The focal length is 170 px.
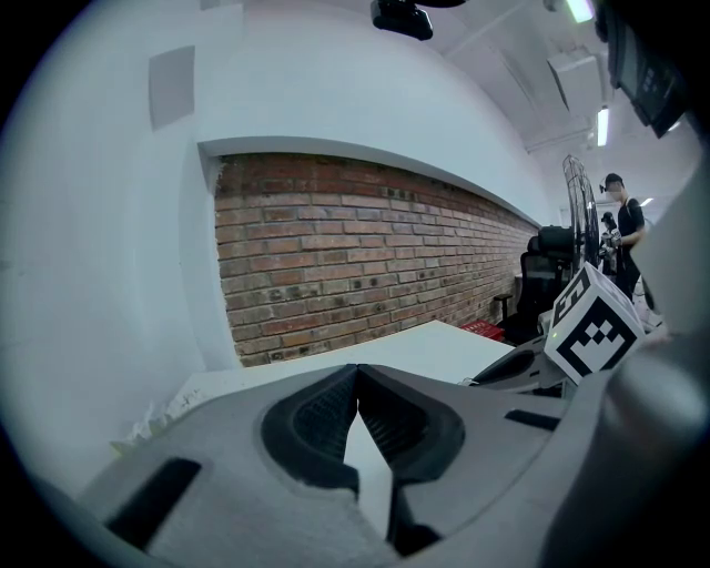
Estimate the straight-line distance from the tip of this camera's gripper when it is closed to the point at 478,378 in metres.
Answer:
0.180

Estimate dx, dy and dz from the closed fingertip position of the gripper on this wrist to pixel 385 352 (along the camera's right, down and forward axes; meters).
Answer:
(0.072, 0.132, 0.322)

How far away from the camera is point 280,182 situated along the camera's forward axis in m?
0.544

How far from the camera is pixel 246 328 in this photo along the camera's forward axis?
1.766 feet

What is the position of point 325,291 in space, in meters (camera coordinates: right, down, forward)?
(-0.119, 0.028, 0.648)

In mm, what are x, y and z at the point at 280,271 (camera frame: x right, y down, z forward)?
(-275, -47, 575)

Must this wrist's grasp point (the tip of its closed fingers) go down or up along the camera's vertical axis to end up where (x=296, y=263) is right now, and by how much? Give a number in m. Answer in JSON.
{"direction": "up", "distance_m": 0.130}

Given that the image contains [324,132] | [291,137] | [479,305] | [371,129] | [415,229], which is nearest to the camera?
[291,137]

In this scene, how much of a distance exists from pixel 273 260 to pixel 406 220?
0.635m

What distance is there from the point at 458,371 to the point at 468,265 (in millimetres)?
951

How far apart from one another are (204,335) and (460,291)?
4.218 feet

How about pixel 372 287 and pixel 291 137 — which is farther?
pixel 372 287

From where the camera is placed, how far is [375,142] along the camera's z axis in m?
0.523

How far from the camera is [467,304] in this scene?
1050 mm

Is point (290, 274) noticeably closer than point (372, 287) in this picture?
Yes

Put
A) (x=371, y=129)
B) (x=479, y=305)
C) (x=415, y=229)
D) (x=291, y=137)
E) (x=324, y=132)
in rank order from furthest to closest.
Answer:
1. (x=479, y=305)
2. (x=415, y=229)
3. (x=371, y=129)
4. (x=324, y=132)
5. (x=291, y=137)

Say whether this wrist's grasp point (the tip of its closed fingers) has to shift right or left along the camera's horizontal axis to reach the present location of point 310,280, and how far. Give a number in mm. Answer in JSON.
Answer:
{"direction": "left", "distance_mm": 183}

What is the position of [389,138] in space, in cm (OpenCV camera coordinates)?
(13.8, -59.5, 54.5)

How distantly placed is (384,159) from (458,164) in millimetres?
490

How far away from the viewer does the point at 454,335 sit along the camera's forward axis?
472 millimetres

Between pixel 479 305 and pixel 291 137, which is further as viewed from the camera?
pixel 479 305

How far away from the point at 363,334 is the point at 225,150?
0.889 metres

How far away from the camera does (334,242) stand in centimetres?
64.9

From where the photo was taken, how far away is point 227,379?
311mm

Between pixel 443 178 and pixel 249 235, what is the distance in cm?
98.3

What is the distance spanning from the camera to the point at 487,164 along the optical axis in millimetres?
887

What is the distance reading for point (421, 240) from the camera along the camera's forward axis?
2.717 feet
